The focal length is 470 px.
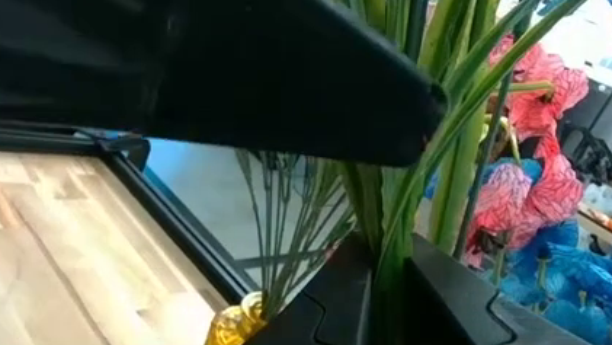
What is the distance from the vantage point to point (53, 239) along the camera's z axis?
48.1 cm

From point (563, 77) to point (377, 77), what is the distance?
0.366ft

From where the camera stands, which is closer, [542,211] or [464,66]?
[464,66]

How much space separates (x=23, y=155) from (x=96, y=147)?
0.087 metres

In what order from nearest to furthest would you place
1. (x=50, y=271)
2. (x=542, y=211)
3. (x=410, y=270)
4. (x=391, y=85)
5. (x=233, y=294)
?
(x=391, y=85) → (x=410, y=270) → (x=542, y=211) → (x=50, y=271) → (x=233, y=294)

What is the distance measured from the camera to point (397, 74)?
0.061 metres

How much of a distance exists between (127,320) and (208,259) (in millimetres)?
124

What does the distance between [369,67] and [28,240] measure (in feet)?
1.612

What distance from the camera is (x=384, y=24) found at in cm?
8.5

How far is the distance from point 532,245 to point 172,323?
1.235ft

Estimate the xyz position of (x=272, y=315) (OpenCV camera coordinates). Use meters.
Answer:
(-0.023, 0.103, 0.344)

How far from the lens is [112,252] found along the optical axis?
50.1 centimetres

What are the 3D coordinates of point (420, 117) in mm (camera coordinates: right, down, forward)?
(16, -8, 65)

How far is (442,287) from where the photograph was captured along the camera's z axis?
7.5 cm

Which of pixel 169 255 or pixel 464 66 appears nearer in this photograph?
pixel 464 66

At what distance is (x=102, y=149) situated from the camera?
662 millimetres

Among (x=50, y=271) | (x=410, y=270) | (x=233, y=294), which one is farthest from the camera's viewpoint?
(x=233, y=294)

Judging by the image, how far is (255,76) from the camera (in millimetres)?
59

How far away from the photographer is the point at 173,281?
0.499 m

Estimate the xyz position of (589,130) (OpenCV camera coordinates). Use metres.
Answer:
(2.001, -0.298, 3.154)

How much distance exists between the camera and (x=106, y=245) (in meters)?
0.509

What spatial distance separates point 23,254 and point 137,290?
4.05 inches

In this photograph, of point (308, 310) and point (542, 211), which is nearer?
point (308, 310)
